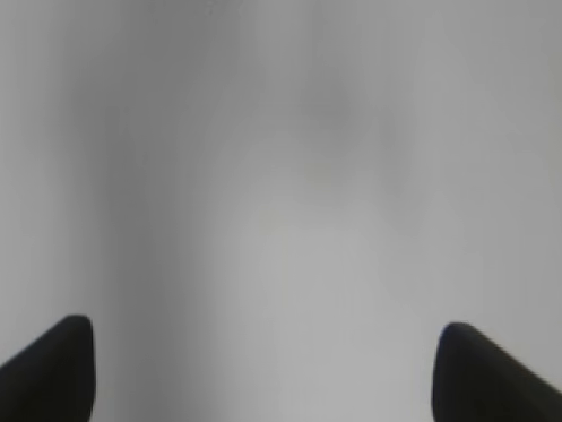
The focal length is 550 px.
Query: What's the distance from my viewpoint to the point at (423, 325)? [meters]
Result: 0.270
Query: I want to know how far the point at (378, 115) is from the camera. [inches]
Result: 10.4
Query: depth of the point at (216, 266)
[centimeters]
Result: 28.1
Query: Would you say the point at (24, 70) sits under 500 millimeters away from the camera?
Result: yes
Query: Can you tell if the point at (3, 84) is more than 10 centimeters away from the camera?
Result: yes
